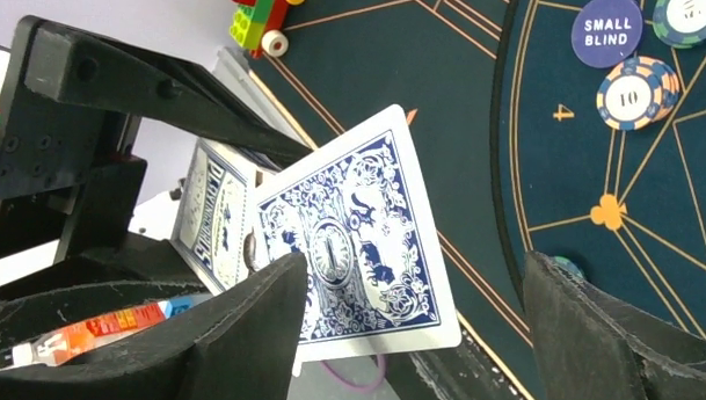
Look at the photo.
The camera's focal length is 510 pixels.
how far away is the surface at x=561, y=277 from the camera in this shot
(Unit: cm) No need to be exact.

11 cm

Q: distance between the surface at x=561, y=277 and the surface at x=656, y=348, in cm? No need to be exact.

4 cm

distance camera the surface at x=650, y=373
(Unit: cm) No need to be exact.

6 cm

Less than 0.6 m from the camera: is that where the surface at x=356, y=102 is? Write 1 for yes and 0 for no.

1

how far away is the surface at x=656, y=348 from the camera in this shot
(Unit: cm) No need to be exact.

7 cm

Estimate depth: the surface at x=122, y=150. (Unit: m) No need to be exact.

0.23 m

